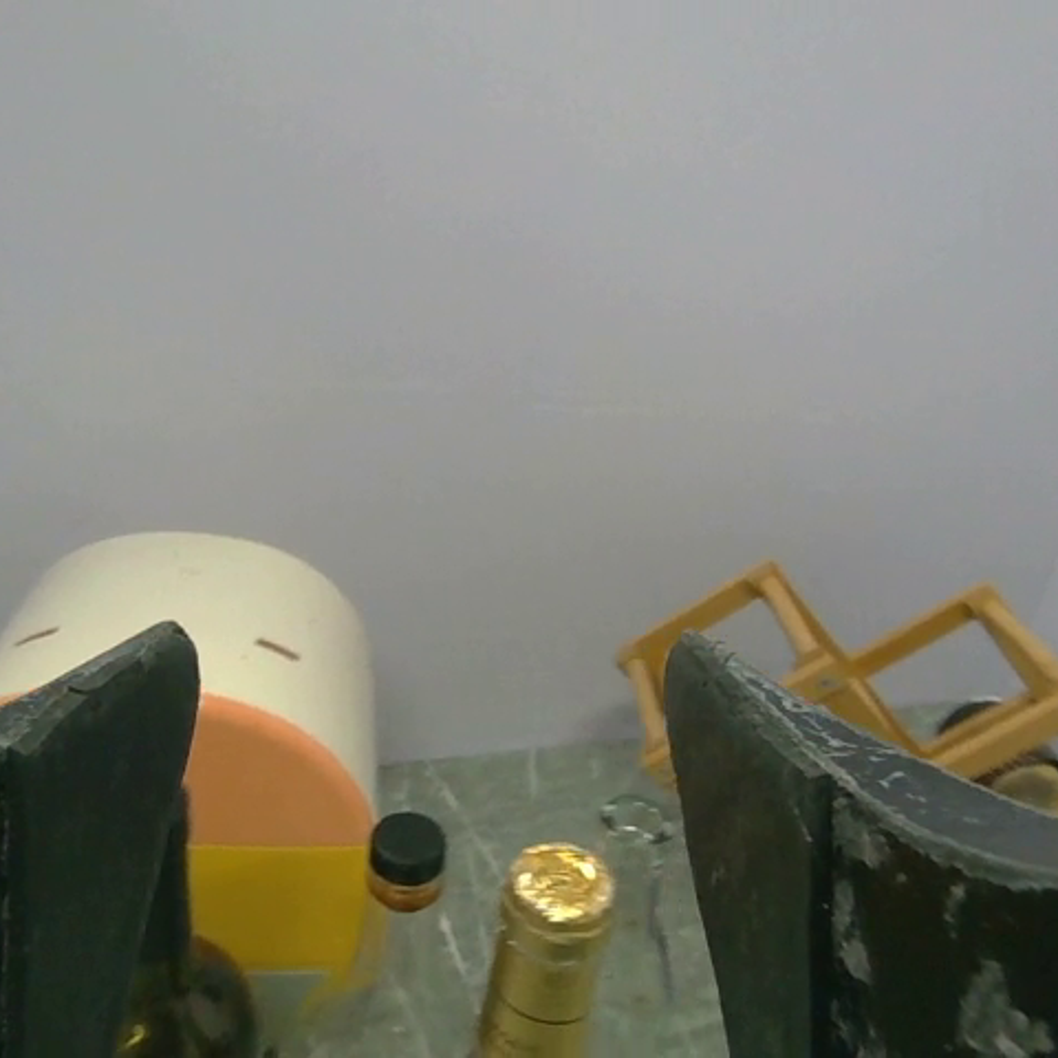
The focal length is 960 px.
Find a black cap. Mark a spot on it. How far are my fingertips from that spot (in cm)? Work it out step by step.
Where the fingertips would meet: at (427, 647), depth ~ 14.9 cm
Black cap: at (411, 847), depth ~ 34.1 cm
Ahead = object depth - fingertip depth = 34.1 - 14.9 = 19.2 cm
Right of the fingertips ~ -1.4 cm
Down from the fingertips ~ 9.5 cm
Straight-line distance = sqrt(ahead**2 + right**2 + down**2) = sqrt(19.2**2 + (-1.4)**2 + 9.5**2) = 21.5 cm
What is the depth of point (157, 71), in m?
0.51
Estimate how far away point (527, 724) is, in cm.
79.7
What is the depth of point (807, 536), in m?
0.80
